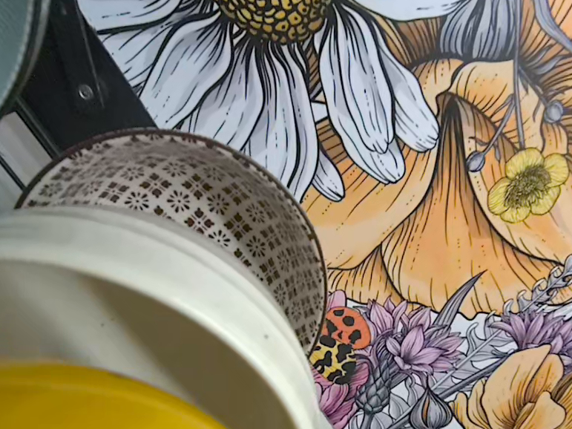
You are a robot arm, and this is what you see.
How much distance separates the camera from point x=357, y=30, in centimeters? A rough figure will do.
I'd say 37 centimetres.
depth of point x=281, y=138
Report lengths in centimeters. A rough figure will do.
Its depth is about 40 centimetres.
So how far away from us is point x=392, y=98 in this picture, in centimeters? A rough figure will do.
The depth is 39 centimetres.
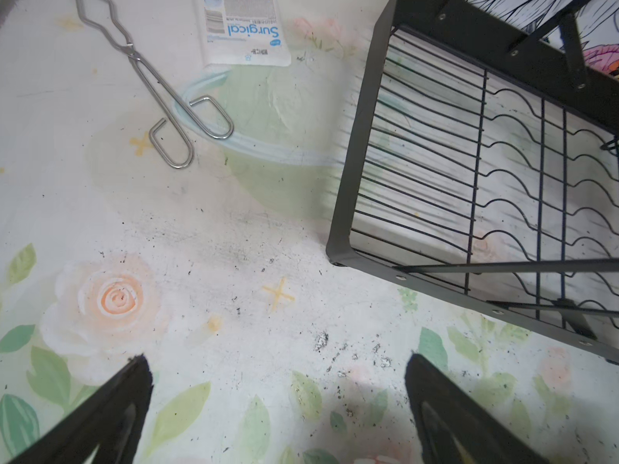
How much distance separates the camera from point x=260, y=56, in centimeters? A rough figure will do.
I'd say 27 centimetres.
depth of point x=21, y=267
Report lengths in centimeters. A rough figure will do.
Its depth is about 19 centimetres.
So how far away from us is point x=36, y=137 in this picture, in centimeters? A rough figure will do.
The depth is 20 centimetres.
